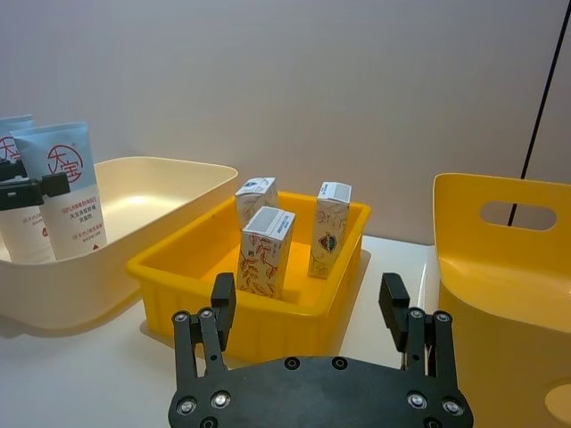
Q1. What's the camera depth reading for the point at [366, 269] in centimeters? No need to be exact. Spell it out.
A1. Forty-four centimetres.

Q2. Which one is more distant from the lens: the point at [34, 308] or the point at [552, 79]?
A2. The point at [552, 79].

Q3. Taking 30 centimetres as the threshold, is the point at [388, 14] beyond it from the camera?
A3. Yes.

